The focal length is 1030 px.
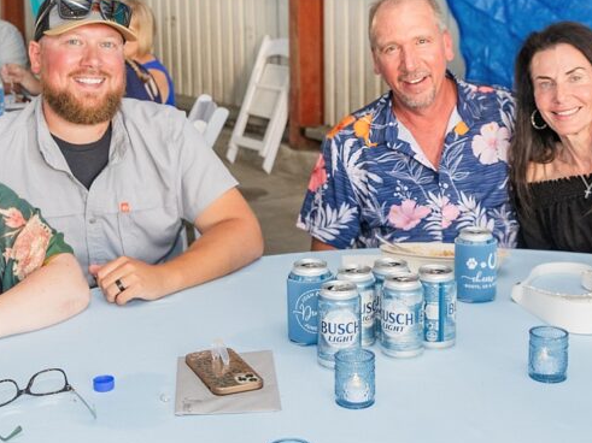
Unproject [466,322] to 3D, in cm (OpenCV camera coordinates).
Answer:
(31, 18, 194)

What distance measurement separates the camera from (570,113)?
2500 millimetres

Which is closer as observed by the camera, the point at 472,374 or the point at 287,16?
the point at 472,374

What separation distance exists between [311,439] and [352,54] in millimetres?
5395

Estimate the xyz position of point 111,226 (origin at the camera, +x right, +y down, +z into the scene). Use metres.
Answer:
(-0.45, 0.01, 2.51)

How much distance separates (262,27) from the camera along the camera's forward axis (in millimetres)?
7412

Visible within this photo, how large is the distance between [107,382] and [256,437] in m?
0.29

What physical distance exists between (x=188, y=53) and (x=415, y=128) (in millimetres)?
5826

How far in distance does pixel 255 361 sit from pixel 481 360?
1.23 ft

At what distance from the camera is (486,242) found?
2019 mm

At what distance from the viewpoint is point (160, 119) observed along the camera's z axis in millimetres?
2541

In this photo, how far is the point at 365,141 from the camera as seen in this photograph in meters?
2.70

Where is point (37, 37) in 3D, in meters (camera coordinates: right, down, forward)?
(-0.65, -0.47, 2.56)

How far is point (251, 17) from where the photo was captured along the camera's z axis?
7.49m

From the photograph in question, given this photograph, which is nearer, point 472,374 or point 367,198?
point 472,374

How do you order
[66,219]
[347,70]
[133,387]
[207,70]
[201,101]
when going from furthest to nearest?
[207,70]
[347,70]
[201,101]
[66,219]
[133,387]

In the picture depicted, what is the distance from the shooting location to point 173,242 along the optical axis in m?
2.61

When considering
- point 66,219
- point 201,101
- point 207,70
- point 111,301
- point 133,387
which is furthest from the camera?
point 207,70

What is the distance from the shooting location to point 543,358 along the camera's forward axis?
1.65 m

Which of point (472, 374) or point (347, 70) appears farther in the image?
point (347, 70)

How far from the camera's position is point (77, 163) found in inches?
99.2

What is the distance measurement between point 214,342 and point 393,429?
0.45m

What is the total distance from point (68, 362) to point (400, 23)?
1.34m
